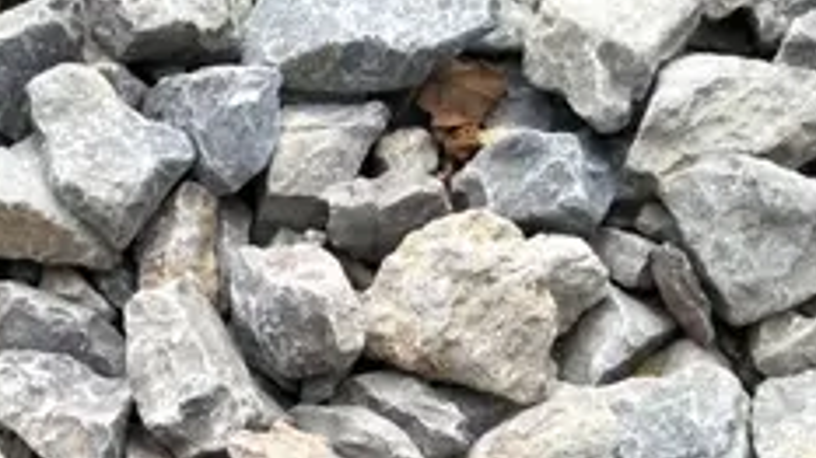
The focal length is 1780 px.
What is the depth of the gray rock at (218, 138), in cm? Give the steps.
Endpoints: (144, 110), (282, 110)
Actual size ≈ 2.5 cm
Apparent size = 282 - 144 = 138 px
Depth = focal length × actual size / apparent size = 1780 × 2.5 / 138 = 32.2 cm
